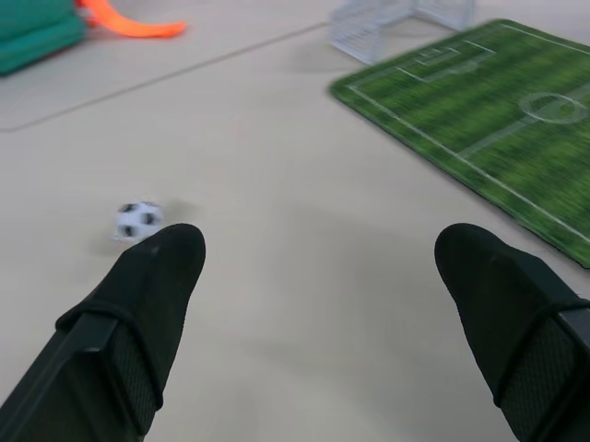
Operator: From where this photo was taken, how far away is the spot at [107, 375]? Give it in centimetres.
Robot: The depth is 5.7 centimetres.
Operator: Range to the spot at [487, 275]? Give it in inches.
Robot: Its depth is about 3.1 inches.
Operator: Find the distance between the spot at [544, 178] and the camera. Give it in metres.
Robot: Estimated at 0.199 metres.
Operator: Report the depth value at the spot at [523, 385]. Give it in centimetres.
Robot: 6.7 centimetres.
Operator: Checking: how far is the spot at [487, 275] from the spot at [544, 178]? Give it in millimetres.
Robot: Close to 157 millimetres.
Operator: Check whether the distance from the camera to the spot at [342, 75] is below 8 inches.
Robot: no
